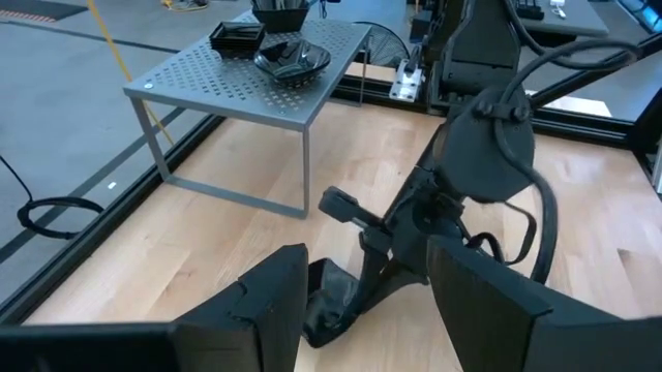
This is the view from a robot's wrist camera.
Question: Camera-to-point at (144, 62) range?
1: 1918.6 cm
2: 990.5 cm
3: 264.0 cm
4: 511.4 cm
Answer: 3

Question: I'm wondering how far the point at (509, 299) is from the point at (313, 158).
1: 91.8 cm
2: 49.3 cm
Answer: 2

Question: I'd like the distance from the camera to the point at (208, 247).
1: 9.5 cm
2: 19.9 cm
3: 41.5 cm
4: 4.6 cm
Answer: 3

Question: Does the point at (422, 116) or the point at (212, 171) sit farther from the camera?
1: the point at (422, 116)
2: the point at (212, 171)
Answer: 1

Question: Which would the camera see as farther away: the point at (379, 137) or the point at (509, 299)?
1: the point at (509, 299)
2: the point at (379, 137)
Answer: 2

Question: For the log: distance between the point at (208, 247) and the point at (144, 62)?
1: 281.9 cm
2: 541.5 cm
Answer: 1

Question: From the viewpoint of this shot, is the point at (313, 158) under 30 cm away?
1: Yes
2: No
Answer: 2

